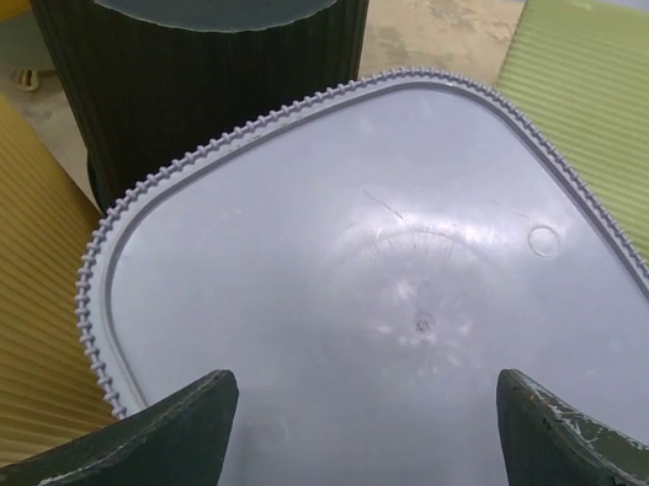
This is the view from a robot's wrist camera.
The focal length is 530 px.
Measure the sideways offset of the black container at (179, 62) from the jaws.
9.7 centimeters left.
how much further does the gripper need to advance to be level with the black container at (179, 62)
About 17.0 centimeters.
